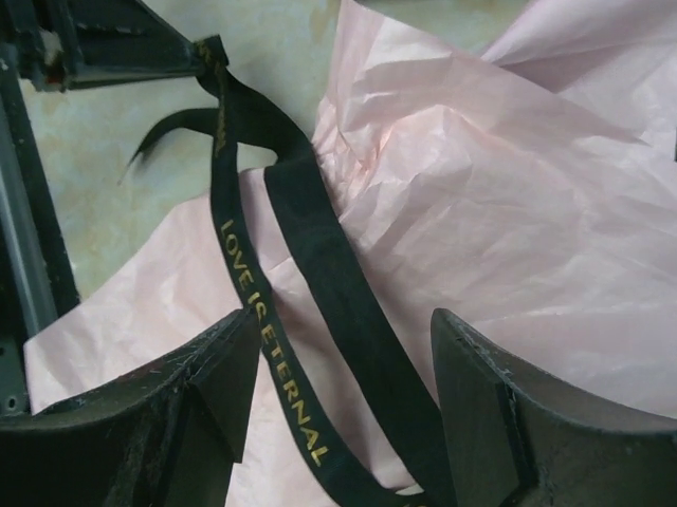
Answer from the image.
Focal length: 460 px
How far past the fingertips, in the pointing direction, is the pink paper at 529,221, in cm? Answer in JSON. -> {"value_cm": 3.9}
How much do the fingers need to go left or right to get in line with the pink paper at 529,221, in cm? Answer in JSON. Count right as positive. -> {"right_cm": 6.9}
